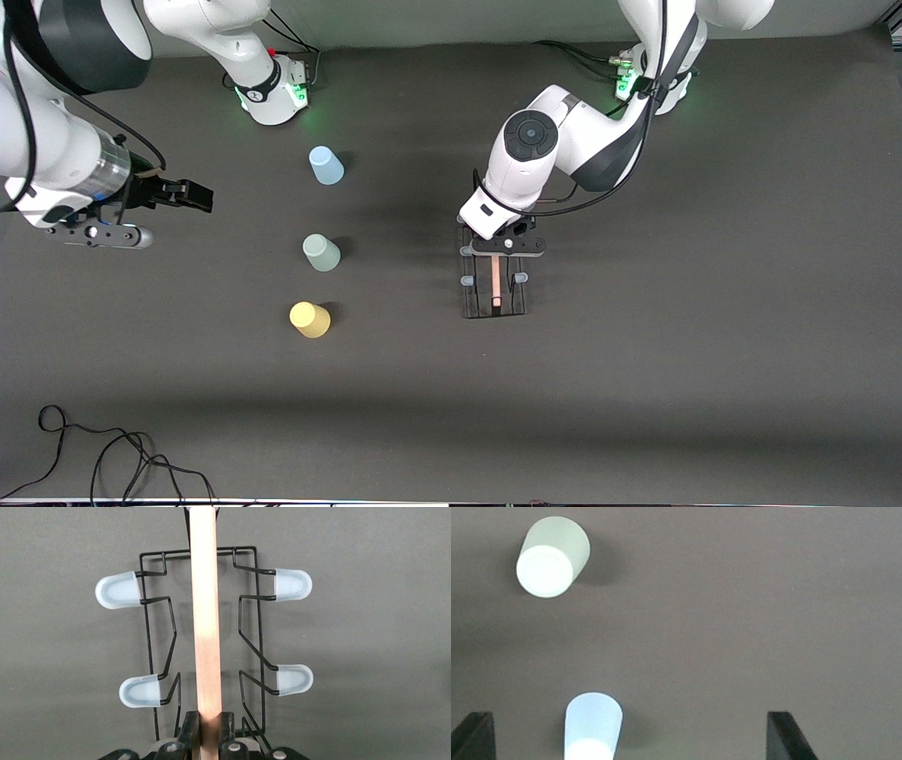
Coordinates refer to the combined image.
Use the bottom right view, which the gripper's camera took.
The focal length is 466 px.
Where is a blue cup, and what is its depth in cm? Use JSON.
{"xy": [592, 735], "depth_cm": 54.7}
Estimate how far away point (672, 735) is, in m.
0.645
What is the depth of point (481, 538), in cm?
53.6
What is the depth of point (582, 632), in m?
0.584
